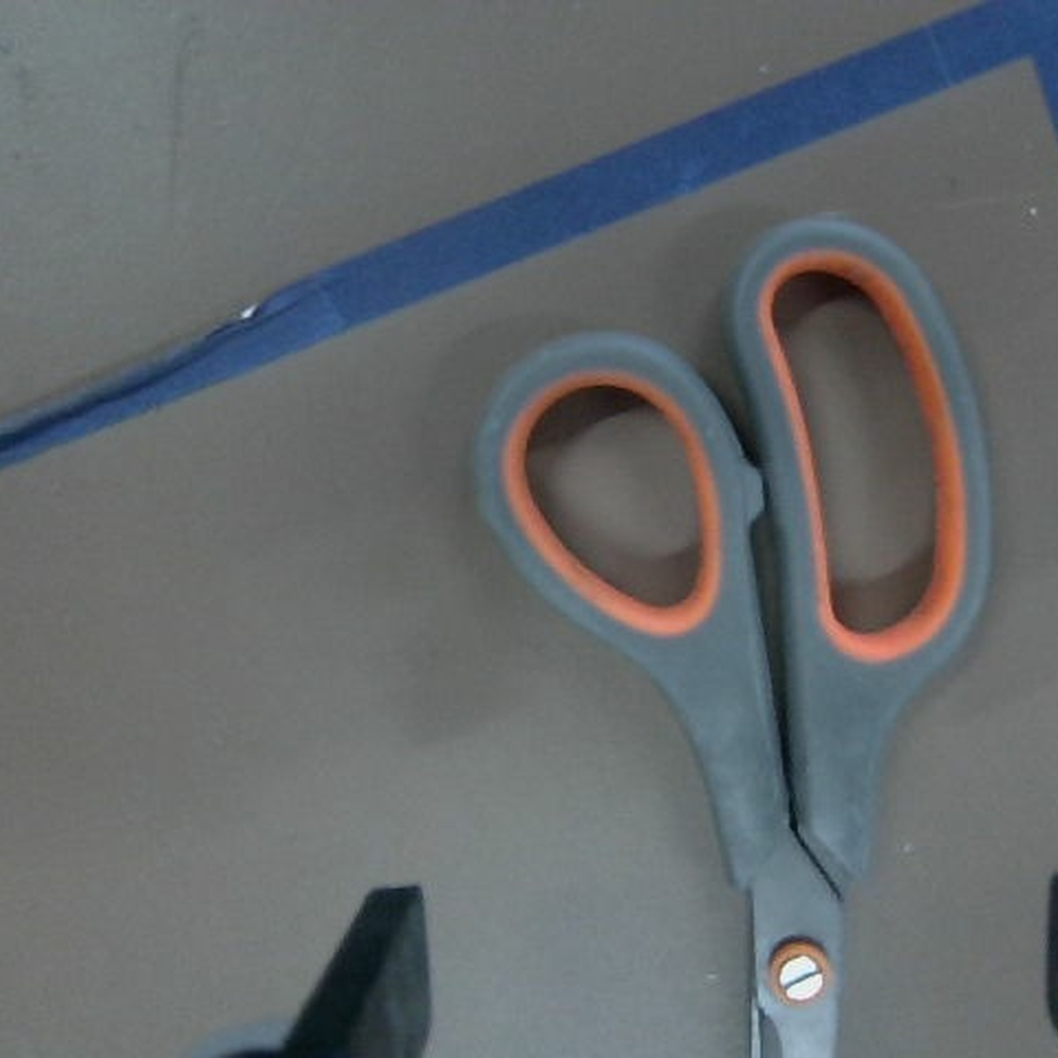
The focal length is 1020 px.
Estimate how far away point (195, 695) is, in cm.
16.8
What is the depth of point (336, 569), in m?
0.166
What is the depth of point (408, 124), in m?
0.157
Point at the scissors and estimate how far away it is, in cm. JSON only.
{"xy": [794, 781], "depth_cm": 16.6}
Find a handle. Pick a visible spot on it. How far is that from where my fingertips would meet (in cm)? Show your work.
Where the fingertips would meet: at (731, 901), depth ≈ 16.0 cm
Handle: at (854, 682), depth ≈ 16.2 cm
Ahead = object depth - fingertip depth = 16.2 - 16.0 = 0.2 cm
Right of the fingertips ≈ 1.9 cm
Down from the fingertips ≈ -3.4 cm
Distance = √(ahead² + right² + down²) = √(0.2² + 1.9² + (-3.4)²) = 3.9 cm
